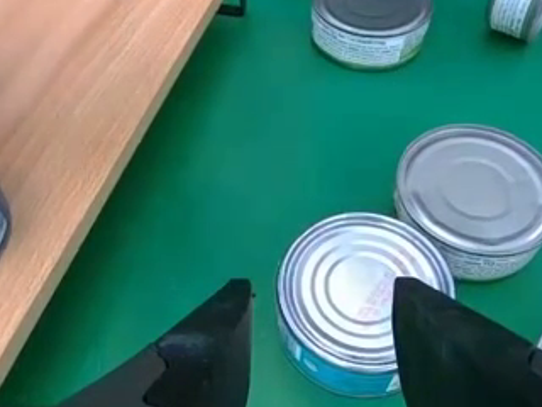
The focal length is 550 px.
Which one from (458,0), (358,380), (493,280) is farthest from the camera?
(458,0)

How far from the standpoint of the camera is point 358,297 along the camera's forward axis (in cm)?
24.8

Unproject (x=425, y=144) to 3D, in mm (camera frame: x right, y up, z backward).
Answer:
(86, 32, -304)

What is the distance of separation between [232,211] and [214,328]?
238mm

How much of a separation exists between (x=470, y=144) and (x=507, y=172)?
0.03 m

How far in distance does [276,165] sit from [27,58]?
164mm

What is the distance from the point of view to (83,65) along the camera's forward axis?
1.075 ft

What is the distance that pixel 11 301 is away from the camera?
237mm

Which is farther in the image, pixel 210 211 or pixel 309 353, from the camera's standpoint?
pixel 210 211

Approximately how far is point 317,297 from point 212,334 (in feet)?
0.57

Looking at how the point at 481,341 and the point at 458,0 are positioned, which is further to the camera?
the point at 458,0

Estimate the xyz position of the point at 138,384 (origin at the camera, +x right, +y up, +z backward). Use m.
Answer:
(-0.015, -0.021, -0.064)

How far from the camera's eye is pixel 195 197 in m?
0.32

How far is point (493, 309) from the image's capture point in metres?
0.28

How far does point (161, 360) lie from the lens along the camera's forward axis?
2.75 inches

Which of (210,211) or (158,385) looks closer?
(158,385)

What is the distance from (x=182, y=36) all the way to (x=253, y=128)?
0.07 meters

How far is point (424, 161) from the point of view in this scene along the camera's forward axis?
0.974ft

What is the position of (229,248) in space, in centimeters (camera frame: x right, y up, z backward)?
(-2.3, -2.5, -30.3)

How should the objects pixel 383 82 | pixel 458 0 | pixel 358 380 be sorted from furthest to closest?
pixel 458 0 → pixel 383 82 → pixel 358 380

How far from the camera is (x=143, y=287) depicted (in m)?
0.29

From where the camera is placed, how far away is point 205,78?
0.38 m

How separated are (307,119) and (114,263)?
15.3 cm
